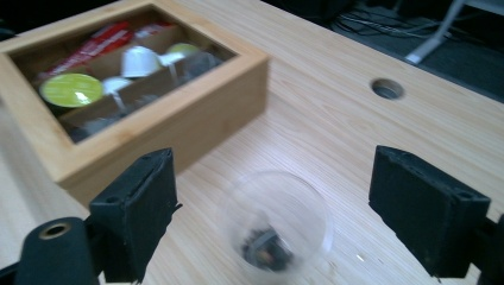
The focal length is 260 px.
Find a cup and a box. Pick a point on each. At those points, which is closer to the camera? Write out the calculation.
Cup: pixel (140, 62), depth: about 30.0 cm
Box: pixel (199, 109), depth: about 25.1 cm
Comparison: 25.1 < 30.0
Closer to the camera: box
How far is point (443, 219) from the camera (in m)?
0.065
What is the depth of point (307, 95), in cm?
37.3
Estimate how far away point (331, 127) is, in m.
0.336
